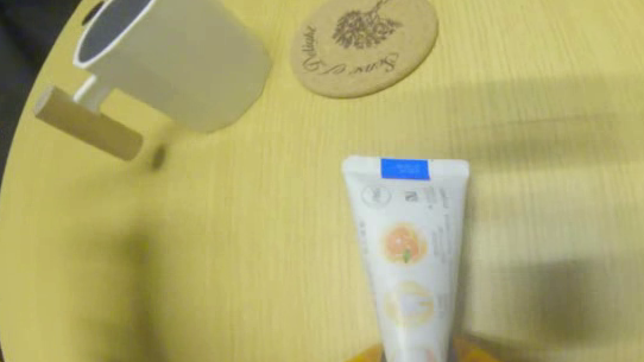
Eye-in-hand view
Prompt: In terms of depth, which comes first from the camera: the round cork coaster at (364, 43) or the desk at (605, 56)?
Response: desk

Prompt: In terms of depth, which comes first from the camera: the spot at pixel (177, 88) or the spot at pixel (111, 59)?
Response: spot at pixel (111, 59)

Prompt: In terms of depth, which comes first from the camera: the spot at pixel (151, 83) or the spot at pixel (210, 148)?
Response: spot at pixel (151, 83)

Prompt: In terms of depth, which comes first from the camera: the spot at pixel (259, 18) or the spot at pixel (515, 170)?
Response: spot at pixel (515, 170)

